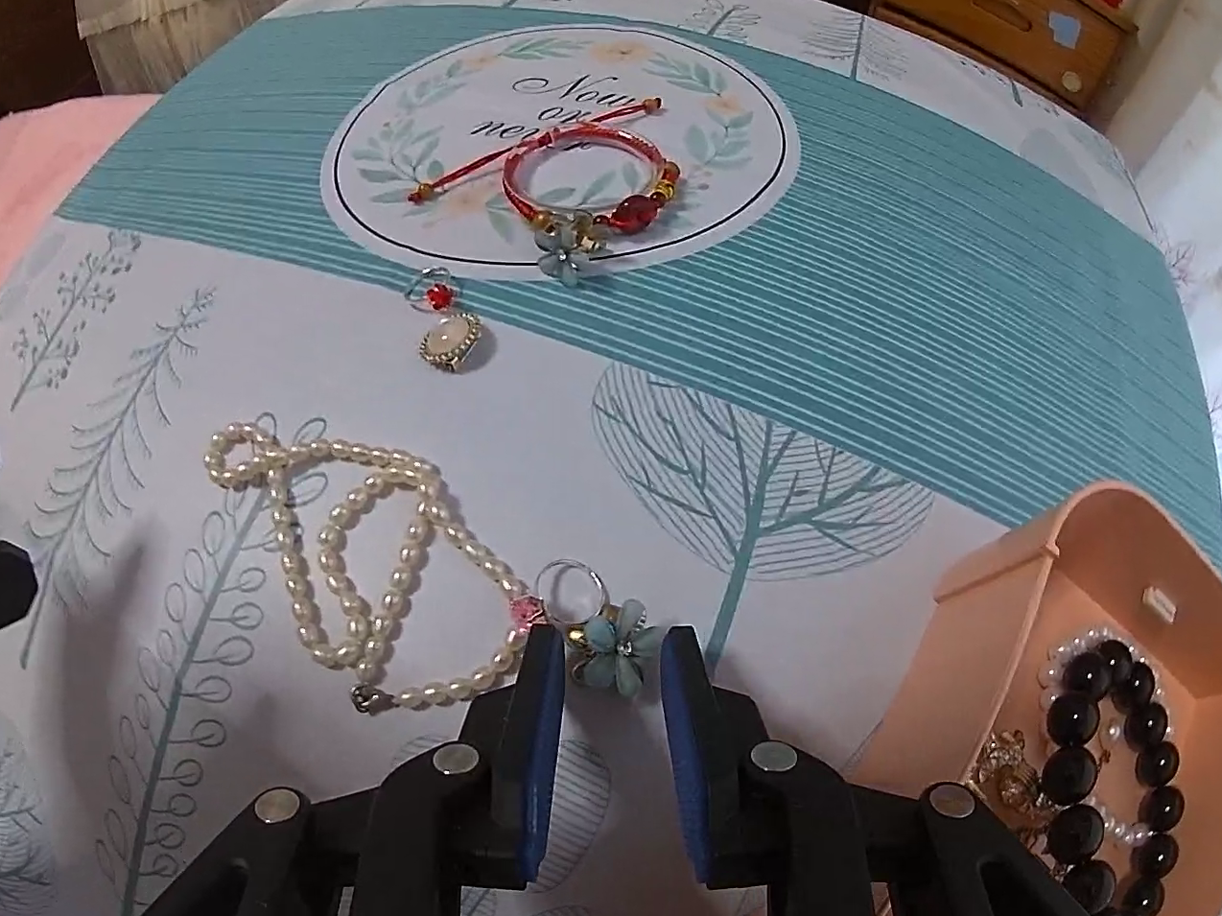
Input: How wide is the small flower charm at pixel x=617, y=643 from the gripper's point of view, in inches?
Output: 0.8
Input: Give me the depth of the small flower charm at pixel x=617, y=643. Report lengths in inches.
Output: 5.3
